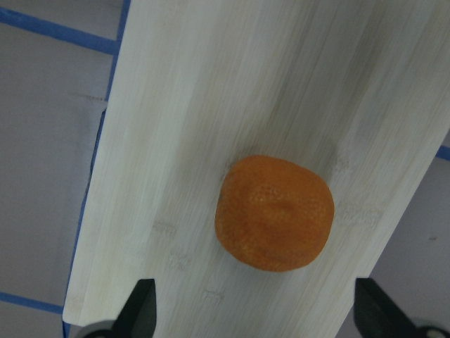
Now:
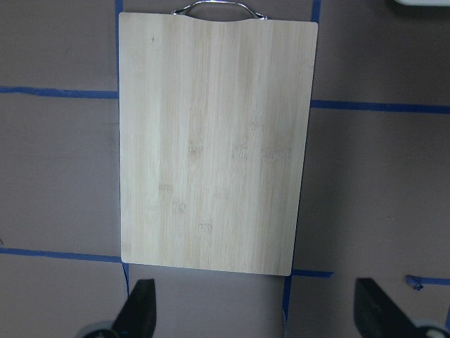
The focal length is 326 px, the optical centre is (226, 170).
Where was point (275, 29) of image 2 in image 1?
[434, 12]
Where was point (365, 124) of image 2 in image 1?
out of view
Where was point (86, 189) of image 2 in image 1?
[21, 196]
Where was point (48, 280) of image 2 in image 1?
out of view
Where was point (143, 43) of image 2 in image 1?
out of view
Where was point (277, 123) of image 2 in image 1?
[377, 170]
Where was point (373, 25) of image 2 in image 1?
out of view
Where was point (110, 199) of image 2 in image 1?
[62, 222]
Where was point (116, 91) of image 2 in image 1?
[113, 40]
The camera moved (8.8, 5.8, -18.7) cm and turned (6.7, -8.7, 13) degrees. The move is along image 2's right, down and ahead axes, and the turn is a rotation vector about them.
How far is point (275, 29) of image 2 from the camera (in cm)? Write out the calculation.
Same point in image 1: (434, 12)
Lens distortion: small
With the camera's turn undone = (434, 12) rotated by (-6.7, 8.7, -13) degrees = (455, -7)
Parallax in x = 455 - 275 = 180 px
Pixels from centre = 455 - 226 = 229 px
Depth = (focal length × move right - pixels from centre × move ahead) / parallax = (326 × 8.8 - 229 × (-18.7)) / 180 = (2868.8 - (-4282.3)) / 180 = 7151.1 / 180 = 39.7 cm
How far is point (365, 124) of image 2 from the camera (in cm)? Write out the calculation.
Same point in image 1: out of view, so can't triangulate
Estimated depth ≈ 42.0 cm
